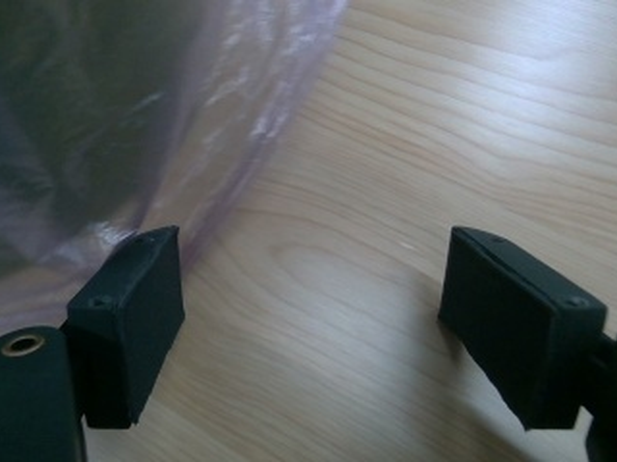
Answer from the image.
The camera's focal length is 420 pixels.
For this image, is point (425, 77) less than 34 centimeters away from the camera? Write 1 for yes and 0 for no.
1
Say which is more distant from the camera: point (278, 126) or point (562, 295).
point (278, 126)
Does point (494, 179) fall at a range of less than 28 centimeters from the camera? Write 1 for yes and 0 for no.
1
depth of point (247, 201)
Give it in centimetres.
12.3 centimeters
Is point (442, 276) more distant from the camera than 6 centimeters? Write 1 for yes and 0 for no.
1
Estimate the distance between the camera and point (448, 389). Give it in centimetres.
9.9 centimeters
